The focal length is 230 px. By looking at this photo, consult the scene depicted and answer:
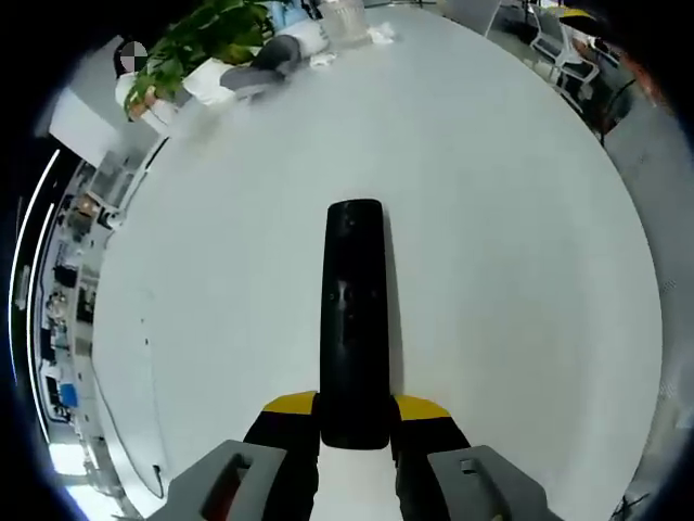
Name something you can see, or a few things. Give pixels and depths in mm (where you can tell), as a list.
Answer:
- long black remote control [352,314]: 116 mm
- white table [521,216]: 132 mm
- plant [195,48]

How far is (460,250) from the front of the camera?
0.139m

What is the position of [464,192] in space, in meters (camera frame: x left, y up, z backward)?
(-0.078, 0.063, -0.147)

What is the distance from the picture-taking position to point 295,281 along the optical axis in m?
0.161

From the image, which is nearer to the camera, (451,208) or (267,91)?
(451,208)

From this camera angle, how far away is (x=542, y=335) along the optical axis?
4.33 inches

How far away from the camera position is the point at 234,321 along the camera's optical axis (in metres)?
0.167

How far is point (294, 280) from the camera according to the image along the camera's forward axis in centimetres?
16.2

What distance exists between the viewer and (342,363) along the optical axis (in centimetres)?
10.9

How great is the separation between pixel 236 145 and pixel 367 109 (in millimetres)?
179

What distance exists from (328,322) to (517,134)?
237mm

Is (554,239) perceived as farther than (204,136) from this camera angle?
No

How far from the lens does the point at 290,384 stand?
14.2 centimetres

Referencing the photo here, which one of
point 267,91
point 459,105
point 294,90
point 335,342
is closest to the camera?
point 335,342

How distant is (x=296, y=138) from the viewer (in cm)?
20.8

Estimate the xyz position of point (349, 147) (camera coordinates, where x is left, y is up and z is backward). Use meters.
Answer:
(0.008, 0.119, -0.184)

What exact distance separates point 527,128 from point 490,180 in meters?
0.104

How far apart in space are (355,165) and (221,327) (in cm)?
17.8
